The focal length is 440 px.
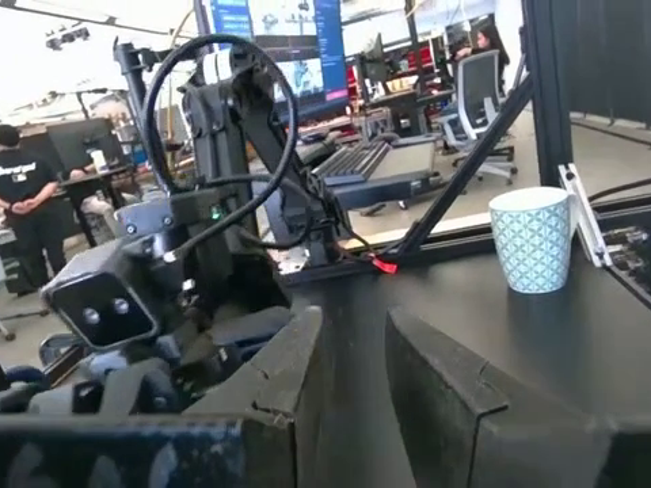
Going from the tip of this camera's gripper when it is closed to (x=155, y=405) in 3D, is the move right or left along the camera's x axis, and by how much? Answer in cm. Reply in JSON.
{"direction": "left", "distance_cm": 8.1}

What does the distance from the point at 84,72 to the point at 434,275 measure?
16.837ft

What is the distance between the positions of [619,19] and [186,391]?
182.04 inches

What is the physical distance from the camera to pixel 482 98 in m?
3.484

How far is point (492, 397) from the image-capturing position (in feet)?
0.208

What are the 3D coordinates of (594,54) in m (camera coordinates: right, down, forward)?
(2.427, -1.709, 4.003)

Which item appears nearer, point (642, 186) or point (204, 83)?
point (204, 83)

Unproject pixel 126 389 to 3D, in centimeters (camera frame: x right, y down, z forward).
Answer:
(-8.6, 6.3, 18.5)

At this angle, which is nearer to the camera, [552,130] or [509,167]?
[552,130]

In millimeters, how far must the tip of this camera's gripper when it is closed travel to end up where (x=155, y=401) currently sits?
123

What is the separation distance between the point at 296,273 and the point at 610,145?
425.9cm

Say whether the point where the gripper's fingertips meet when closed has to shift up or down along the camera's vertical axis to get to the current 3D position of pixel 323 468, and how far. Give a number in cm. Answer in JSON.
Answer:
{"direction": "down", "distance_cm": 15.6}

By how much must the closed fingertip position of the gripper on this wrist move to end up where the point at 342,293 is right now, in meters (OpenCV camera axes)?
(0.017, 0.052, 0.531)

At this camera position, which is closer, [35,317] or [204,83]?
[204,83]

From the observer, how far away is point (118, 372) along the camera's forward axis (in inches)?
7.56

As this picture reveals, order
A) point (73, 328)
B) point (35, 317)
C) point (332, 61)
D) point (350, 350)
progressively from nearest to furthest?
point (73, 328) < point (350, 350) < point (332, 61) < point (35, 317)

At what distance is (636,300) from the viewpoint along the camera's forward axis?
1.477 feet

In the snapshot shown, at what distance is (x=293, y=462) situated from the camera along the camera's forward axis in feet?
0.211

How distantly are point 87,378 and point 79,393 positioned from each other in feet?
0.046

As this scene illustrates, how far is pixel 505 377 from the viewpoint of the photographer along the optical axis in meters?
0.070

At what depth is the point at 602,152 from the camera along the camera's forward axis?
3843 millimetres

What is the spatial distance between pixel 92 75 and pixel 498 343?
17.327ft

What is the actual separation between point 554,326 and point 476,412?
439 mm

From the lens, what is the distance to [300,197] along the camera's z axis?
62.5 cm

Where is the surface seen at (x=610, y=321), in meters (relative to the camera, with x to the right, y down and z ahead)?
(0.275, 0.075, 0.427)

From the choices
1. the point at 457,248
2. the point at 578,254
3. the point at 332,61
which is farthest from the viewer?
the point at 332,61

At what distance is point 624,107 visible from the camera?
3838mm
